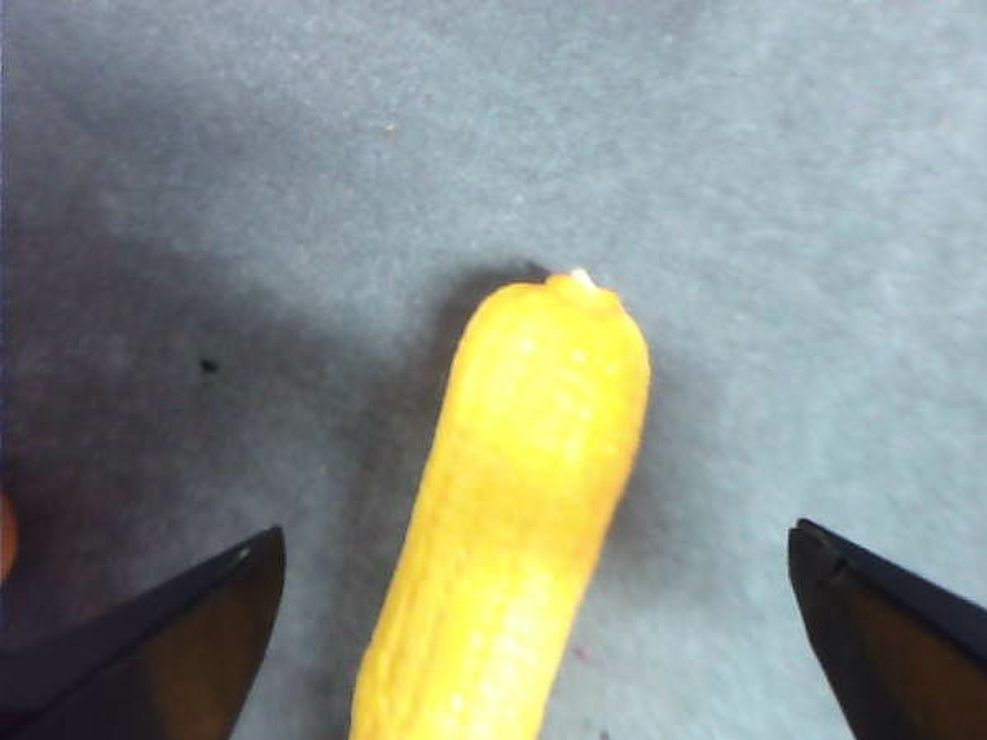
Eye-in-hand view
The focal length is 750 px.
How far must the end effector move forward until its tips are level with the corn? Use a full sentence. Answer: Counting only the direction the gripper points, the corn is ahead of the jaw tips by 0.8 centimetres.
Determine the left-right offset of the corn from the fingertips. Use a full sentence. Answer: The horizontal offset in the image from the tool tip to the corn is 0.7 centimetres left.
